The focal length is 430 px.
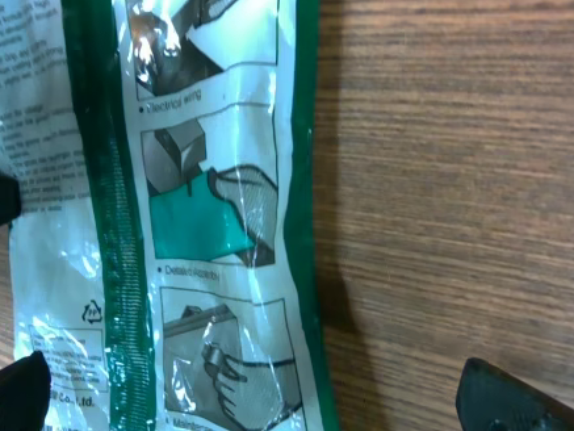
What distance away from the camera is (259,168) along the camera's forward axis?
0.344ft

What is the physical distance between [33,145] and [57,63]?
29 mm

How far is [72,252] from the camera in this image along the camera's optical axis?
140 mm

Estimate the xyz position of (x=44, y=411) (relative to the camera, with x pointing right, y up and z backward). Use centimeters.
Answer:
(-5.4, -4.4, -8.9)

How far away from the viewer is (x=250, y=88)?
10.4 cm

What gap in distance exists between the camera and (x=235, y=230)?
10.8 cm

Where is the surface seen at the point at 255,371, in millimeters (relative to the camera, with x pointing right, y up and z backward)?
(-8, -40, -109)

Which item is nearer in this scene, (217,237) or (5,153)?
(217,237)

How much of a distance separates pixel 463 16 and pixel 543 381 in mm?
88

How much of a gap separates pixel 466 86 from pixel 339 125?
0.031 m

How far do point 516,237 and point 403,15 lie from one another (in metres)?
0.059

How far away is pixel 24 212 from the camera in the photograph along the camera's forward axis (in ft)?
0.488

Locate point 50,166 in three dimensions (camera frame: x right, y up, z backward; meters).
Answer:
(-0.080, 0.017, -0.138)

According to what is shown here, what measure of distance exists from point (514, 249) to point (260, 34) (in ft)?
0.257

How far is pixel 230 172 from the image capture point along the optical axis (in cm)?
10.7

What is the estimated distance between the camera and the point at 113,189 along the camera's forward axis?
12.9cm

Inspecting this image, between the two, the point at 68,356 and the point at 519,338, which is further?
the point at 68,356

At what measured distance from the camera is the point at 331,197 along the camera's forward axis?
11.7cm

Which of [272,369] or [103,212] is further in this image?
[103,212]

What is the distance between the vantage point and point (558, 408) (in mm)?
73

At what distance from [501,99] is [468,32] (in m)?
0.017
